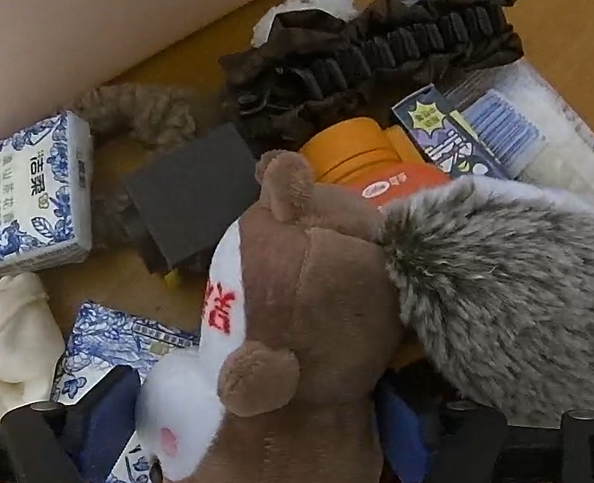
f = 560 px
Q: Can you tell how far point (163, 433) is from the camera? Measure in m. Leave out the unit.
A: 0.121
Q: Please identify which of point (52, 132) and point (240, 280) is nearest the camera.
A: point (240, 280)
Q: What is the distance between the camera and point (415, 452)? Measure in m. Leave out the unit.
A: 0.097
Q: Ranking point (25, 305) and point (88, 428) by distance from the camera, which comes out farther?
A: point (25, 305)
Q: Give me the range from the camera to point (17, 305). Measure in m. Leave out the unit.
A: 0.169
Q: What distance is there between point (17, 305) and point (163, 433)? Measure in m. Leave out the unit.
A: 0.082
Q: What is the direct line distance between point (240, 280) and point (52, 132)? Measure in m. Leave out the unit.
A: 0.114
